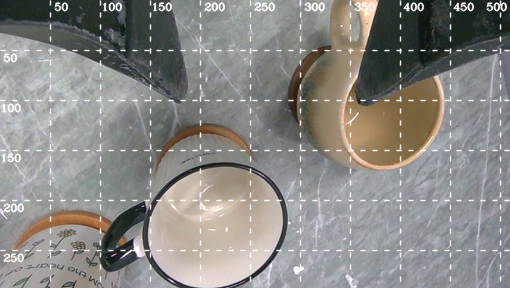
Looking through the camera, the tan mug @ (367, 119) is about 10.7 inches away.
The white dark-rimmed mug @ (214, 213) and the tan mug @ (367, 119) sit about 6.3 inches from each other.
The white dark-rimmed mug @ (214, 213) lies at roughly 9.9 inches from the camera.
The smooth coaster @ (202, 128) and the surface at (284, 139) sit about 3.2 inches from each other.
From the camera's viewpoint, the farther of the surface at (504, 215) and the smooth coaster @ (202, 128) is the surface at (504, 215).
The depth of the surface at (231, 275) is 7.9 inches.
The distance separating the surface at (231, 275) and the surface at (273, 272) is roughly 5.8 inches.
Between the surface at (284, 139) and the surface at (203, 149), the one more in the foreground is the surface at (203, 149).
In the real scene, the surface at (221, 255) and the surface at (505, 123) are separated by 14.8 inches, point to point.
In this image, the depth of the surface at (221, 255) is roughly 8.4 inches.
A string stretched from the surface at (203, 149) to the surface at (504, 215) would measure 17.0 inches.
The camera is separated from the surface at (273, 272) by 13.1 inches.
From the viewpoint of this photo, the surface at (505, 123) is 14.1 inches away.
